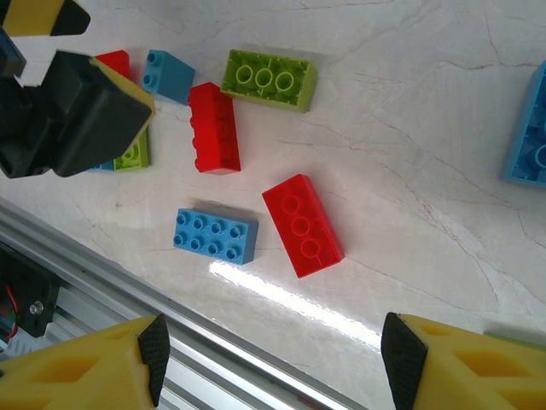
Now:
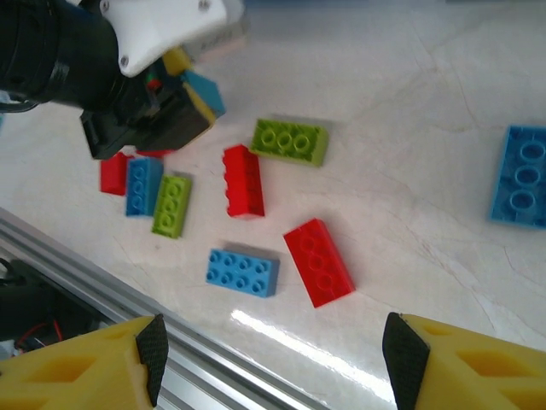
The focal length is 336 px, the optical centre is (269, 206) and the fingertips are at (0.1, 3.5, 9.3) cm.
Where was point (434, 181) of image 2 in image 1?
[442, 130]
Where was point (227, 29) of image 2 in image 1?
out of view
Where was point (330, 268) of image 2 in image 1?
[316, 232]
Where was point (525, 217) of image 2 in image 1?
out of view
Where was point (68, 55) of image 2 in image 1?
out of view
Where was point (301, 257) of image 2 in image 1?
[283, 219]
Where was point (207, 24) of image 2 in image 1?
out of view
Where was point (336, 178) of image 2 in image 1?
[325, 126]
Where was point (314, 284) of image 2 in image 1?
[298, 251]
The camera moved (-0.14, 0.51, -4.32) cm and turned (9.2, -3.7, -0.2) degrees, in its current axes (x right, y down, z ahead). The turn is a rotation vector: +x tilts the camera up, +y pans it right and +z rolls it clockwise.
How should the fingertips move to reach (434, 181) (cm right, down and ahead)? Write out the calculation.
Match in image 1: (442, 130)
Lens distortion: small
With the camera's turn undone = (442, 130) rotated by (-9.2, 3.7, 0.2) degrees = (466, 184)
Disparity in x = 466 - 434 = 32 px
Pixels from centre = 466 - 269 = 197 px
Depth = (focal length * move right - pixels from centre * move ahead) / disparity = (336 * (-0.14) - 197 * (-4.32)) / 32 = (-47.04 - (-851.04)) / 32 = 804 / 32 = 25.1 cm
Right of the camera ≈ 12.5 cm
Down from the camera ≈ -1.9 cm
Offset = (right, down, depth) - fingertips = (12.5, -1.9, 25.1) - (0.1, 3.5, 9.3) = (12.4, -5.4, 15.8) cm
Between the fingers? no
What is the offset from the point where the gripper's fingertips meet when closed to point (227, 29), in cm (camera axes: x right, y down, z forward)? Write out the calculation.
Match in image 1: out of view, so can't triangulate
Depth by eye ≈ 18.5 cm
Right of the camera = (x - centre x) * depth / focal length = (227 - 269) * 18.5 / 336 = -2.3 cm
Down from the camera = (y - centre y) * depth / focal length = (29 - 206) * 18.5 / 336 = -9.7 cm
Offset = (right, down, depth) - fingertips = (-2.3, -9.7, 18.5) - (0.1, 3.5, 9.3) = (-2.4, -13.2, 9.2) cm
Between the fingers? no
